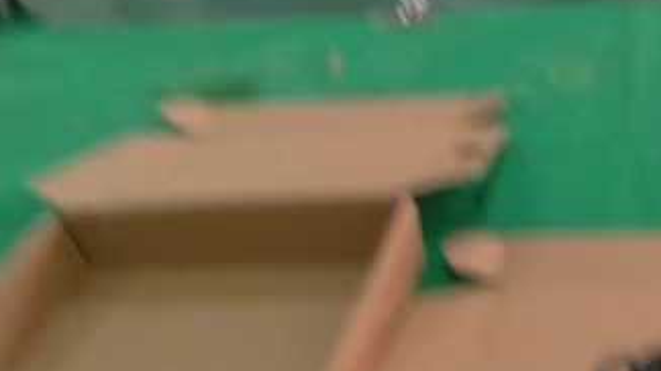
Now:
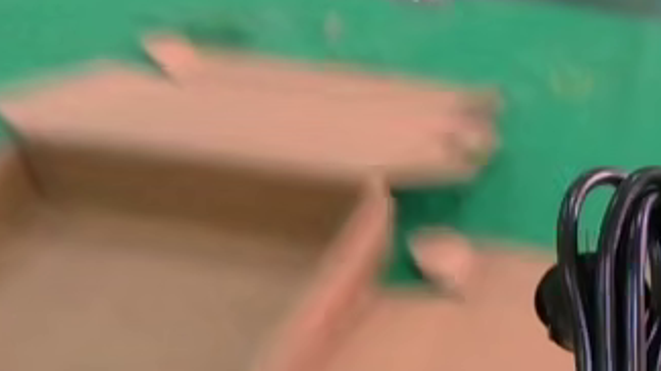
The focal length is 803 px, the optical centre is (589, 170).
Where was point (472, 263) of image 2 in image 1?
[504, 257]
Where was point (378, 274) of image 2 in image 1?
[417, 278]
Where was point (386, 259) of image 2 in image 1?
[422, 264]
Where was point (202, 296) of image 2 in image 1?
[260, 330]
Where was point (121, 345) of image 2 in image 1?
out of view
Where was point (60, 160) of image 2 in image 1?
[105, 229]
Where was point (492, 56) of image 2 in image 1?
[489, 60]
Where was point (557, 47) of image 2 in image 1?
[550, 41]
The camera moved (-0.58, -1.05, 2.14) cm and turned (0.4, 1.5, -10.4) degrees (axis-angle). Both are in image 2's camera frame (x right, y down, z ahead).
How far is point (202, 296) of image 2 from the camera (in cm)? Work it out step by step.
In image 1: (260, 330)
Lens distortion: small
With the camera's turn undone = (260, 330) rotated by (-0.4, -1.5, 10.4) degrees = (210, 273)
Disparity in y = 273 − 296 = -23 px
Pixels from centre = 273 − 170 = 103 px
Depth = (focal length × move down − pixels from centre × move ahead) / disparity = (803 × (-1.05) − 103 × 2.14) / (-23) = (-843.15 − 220.42) / (-23) = -1063.57 / (-23) = 46.2 cm
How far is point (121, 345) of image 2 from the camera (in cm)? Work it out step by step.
In image 1: out of view, so can't triangulate
Estimated depth ≈ 42.4 cm
